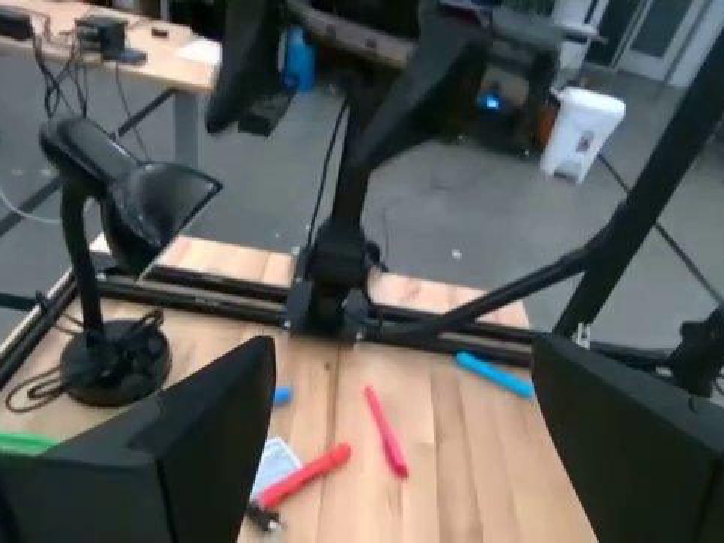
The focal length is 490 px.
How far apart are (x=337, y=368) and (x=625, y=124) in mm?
5190

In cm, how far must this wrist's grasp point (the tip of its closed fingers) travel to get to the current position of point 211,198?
40.1

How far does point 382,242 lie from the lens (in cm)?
262.7

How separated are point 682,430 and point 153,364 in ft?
2.062

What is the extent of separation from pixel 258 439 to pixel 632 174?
4.642 m

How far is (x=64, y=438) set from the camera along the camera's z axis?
0.535 m

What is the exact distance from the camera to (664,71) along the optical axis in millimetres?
4841

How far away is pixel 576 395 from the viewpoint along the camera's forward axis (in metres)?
0.088

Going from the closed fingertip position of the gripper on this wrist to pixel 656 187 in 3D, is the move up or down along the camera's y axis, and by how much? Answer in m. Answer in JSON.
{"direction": "up", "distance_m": 0.120}

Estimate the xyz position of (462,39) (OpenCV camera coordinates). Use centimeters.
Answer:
(4.1, -9.4, 19.9)

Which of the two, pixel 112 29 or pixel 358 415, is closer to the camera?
pixel 358 415

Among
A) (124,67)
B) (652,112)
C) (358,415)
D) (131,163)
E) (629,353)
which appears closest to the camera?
(131,163)

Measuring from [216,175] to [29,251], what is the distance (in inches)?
42.32

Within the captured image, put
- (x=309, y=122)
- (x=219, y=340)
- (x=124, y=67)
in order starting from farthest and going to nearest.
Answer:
(x=309, y=122)
(x=124, y=67)
(x=219, y=340)

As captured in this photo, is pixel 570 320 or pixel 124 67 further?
pixel 124 67

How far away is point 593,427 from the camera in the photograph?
0.083 metres

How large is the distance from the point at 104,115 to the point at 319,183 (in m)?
1.382

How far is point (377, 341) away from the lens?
2.462ft

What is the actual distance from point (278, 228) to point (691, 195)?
12.114 feet

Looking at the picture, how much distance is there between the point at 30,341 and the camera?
2.030 feet

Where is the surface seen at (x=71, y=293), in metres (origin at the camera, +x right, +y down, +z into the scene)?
(-0.414, 0.031, 0.694)

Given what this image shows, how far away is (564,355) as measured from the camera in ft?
0.305

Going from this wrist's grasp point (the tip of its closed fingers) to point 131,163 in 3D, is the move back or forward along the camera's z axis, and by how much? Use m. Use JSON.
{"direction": "forward", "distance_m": 0.346}

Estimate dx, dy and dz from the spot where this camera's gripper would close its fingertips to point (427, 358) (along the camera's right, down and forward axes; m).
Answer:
(0.090, 0.113, 0.639)

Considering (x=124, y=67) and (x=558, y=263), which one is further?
(x=124, y=67)

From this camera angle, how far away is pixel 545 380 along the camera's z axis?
10.1cm

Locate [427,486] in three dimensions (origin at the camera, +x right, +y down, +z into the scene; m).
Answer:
(0.078, 0.256, 0.576)
